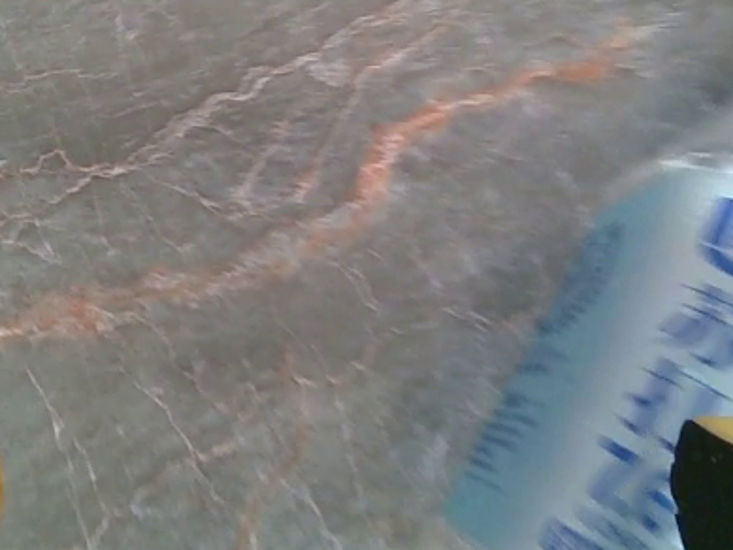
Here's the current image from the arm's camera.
**Question:** The gripper needs to line up with the blue-capped bottle at (703, 332); what side-to-side move does that take? In cm, please. Answer in a sentence.
**Answer:** The side offset from the fingertips to the blue-capped bottle at (703, 332) works out to 6.0 cm to the right.

**Question:** Quick check: fingertips to the blue-capped bottle at (703, 332), along the approach axis, how far? In cm, please. Answer in a sentence.
**Answer:** Along the tool axis, the blue-capped bottle at (703, 332) sits beyond the tool tip by 2.8 cm.

